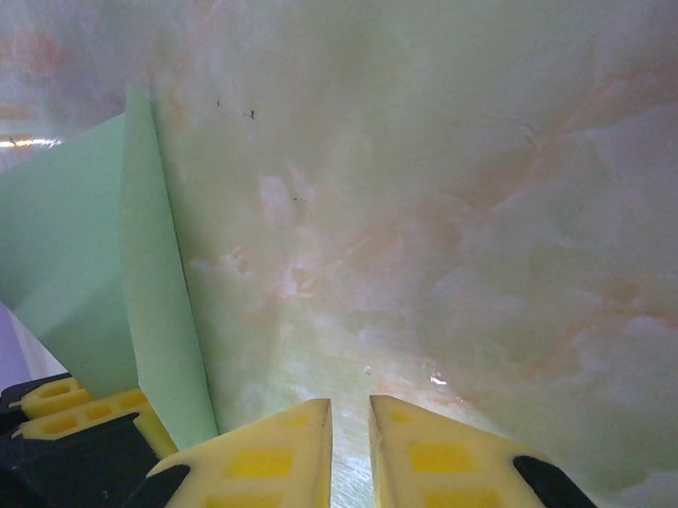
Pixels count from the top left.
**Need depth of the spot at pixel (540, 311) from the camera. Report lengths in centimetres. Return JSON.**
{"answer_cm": 7.9}

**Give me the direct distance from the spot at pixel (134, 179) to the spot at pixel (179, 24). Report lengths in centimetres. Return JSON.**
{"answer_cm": 6.1}

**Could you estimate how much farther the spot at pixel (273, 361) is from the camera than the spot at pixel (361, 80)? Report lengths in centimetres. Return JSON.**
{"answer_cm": 5.3}

